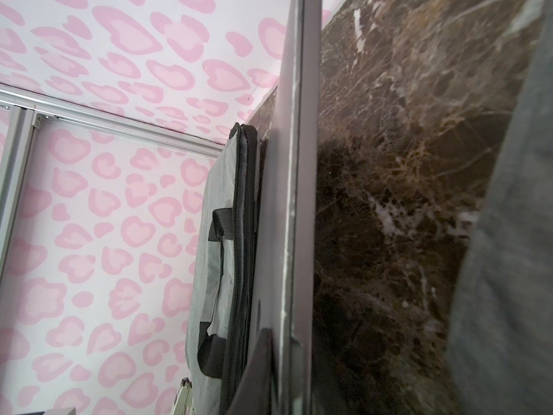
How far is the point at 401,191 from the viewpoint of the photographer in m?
0.12

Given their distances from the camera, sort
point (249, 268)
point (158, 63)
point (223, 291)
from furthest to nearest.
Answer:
point (158, 63) → point (223, 291) → point (249, 268)

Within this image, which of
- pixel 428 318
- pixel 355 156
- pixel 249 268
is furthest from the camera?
pixel 249 268

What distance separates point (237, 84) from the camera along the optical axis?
38.9 cm

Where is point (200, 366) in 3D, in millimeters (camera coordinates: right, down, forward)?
(-89, 175, 277)

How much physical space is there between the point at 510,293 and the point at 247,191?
0.26 m

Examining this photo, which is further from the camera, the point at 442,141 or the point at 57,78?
the point at 57,78

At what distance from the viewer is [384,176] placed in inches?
5.27

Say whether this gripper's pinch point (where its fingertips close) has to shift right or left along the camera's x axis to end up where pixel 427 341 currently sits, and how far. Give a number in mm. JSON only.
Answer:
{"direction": "right", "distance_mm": 63}

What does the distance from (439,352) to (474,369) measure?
0.04 metres

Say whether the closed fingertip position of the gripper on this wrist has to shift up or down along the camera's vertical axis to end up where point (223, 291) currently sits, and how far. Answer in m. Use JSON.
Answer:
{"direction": "down", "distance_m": 0.054}

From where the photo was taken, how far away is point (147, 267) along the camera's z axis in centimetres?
59.1

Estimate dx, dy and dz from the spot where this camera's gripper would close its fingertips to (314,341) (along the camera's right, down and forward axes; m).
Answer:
(0.025, 0.043, 0.077)

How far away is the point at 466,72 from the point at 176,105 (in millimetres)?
499

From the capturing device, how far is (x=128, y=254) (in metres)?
0.58

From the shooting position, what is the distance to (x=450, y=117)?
104mm

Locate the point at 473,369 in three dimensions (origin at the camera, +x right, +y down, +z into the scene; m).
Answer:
(0.054, 0.041, 0.061)

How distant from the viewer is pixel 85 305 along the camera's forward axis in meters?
0.54

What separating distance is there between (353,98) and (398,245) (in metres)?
0.10

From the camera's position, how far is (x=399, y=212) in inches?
4.79

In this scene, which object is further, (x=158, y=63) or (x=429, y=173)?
(x=158, y=63)

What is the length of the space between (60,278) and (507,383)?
0.71 meters

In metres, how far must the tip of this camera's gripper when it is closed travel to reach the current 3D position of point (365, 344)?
0.06

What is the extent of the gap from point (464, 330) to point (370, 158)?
0.333 ft

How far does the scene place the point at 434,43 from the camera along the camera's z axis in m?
0.12

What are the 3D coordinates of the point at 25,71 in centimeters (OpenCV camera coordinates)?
(-44.8, -22.6, 43.2)

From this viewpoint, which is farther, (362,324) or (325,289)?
(325,289)
